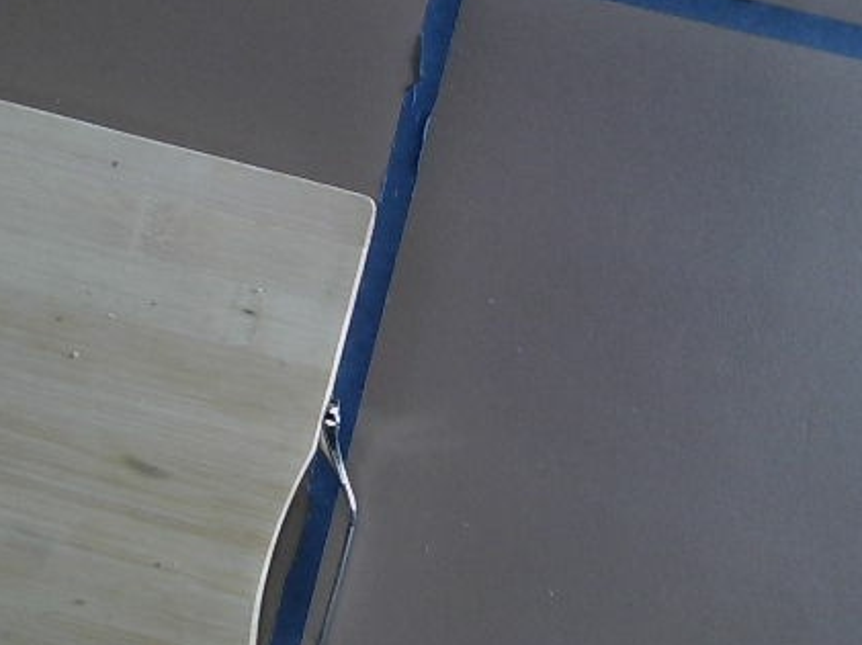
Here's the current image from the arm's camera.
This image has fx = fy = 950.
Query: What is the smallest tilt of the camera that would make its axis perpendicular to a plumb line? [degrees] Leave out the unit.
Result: 87
